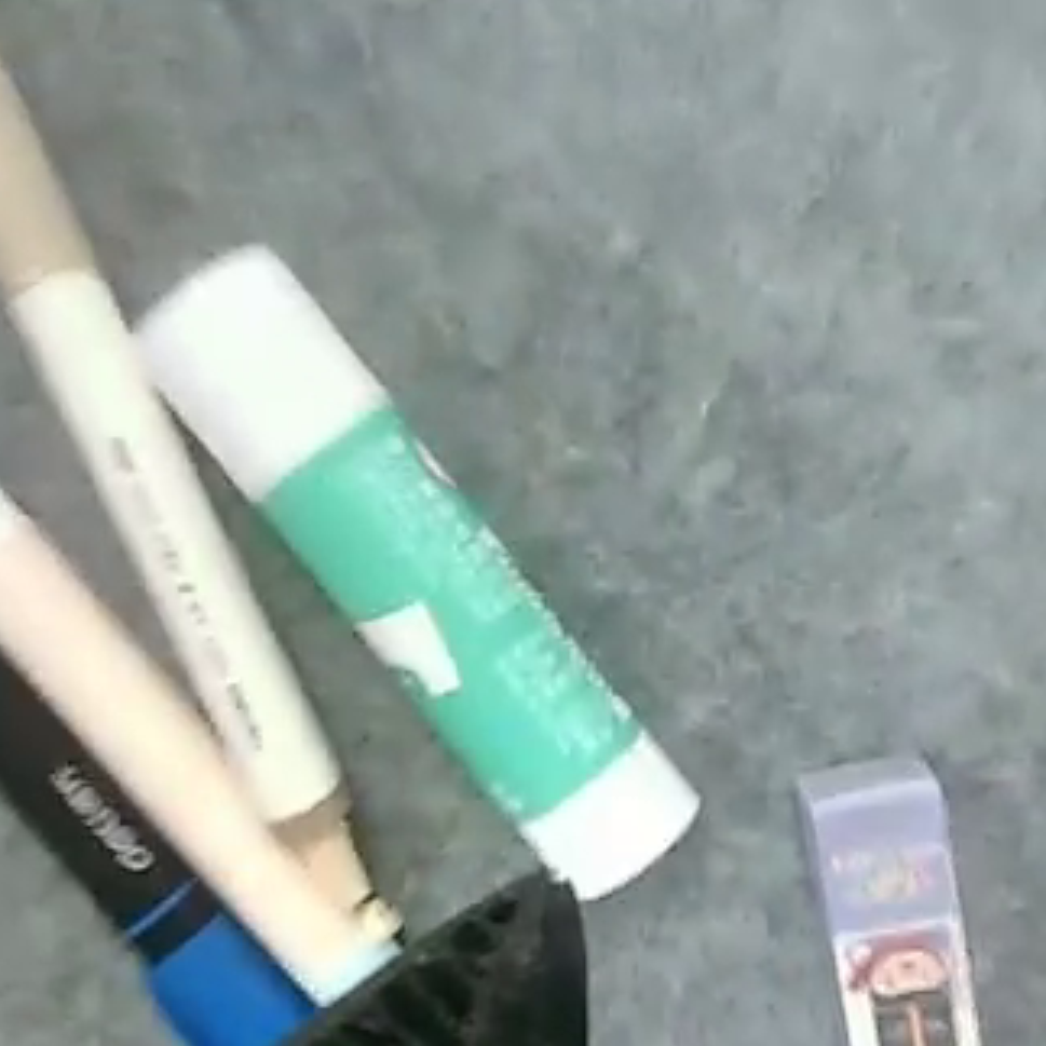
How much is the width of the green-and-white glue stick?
1.8cm
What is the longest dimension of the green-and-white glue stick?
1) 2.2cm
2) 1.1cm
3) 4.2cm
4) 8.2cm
4) 8.2cm
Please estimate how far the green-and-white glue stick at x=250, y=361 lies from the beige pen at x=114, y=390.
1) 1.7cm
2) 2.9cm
1) 1.7cm
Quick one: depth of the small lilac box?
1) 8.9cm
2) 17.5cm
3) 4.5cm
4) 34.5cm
2) 17.5cm
